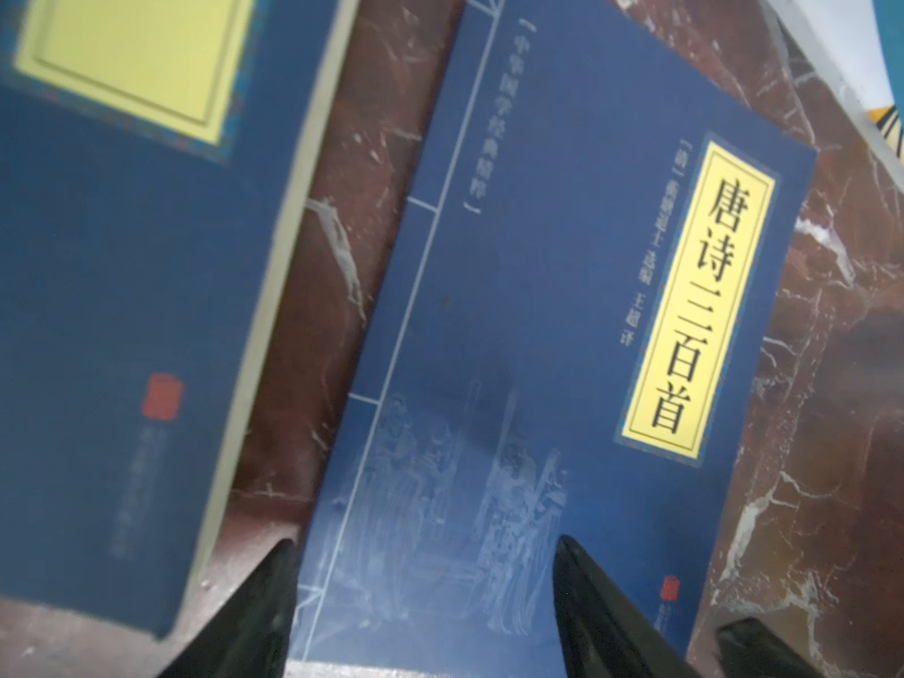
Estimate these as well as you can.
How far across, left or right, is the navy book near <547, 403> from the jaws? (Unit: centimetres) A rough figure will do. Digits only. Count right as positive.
4
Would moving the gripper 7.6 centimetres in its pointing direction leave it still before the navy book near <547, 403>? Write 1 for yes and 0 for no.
0
